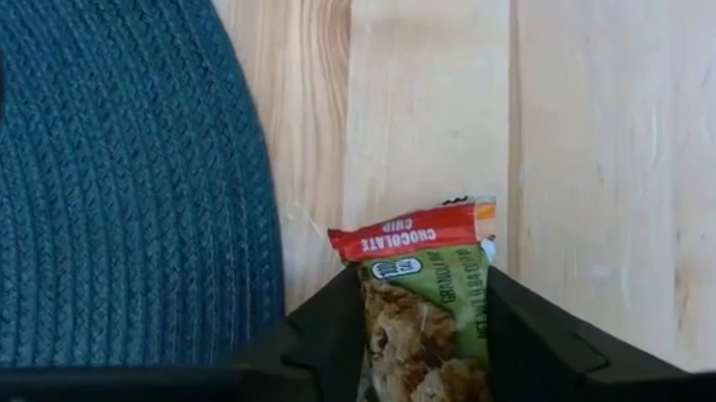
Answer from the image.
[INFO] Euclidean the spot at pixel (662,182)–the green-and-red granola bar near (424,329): 2.9 in
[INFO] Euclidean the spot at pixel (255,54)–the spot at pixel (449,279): 3.1 in
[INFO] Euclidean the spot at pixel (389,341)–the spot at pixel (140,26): 4.2 in
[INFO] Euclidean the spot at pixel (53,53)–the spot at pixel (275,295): 3.6 in
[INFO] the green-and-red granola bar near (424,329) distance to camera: 3.6 in
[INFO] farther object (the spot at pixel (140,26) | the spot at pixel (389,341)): the spot at pixel (140,26)
